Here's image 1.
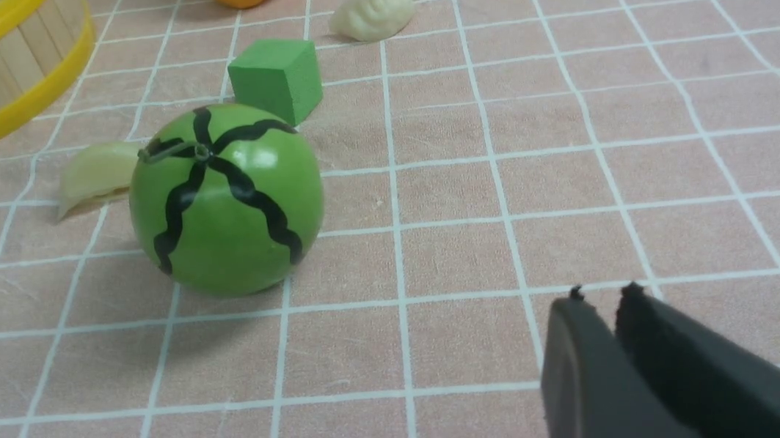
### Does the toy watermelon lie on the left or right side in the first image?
left

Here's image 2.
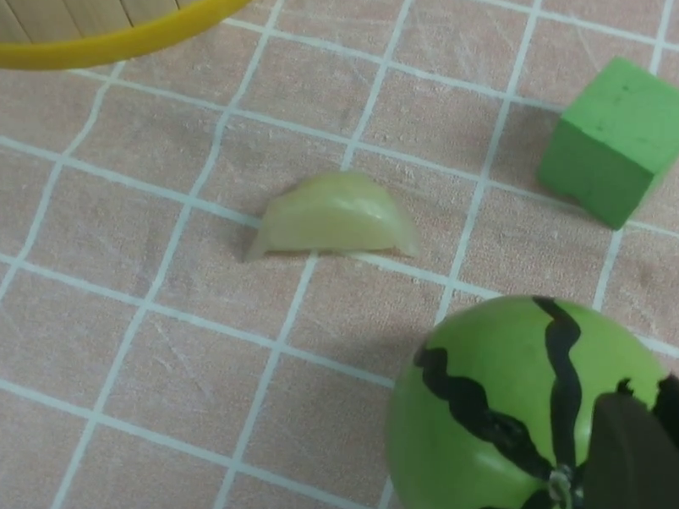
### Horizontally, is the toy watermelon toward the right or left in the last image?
right

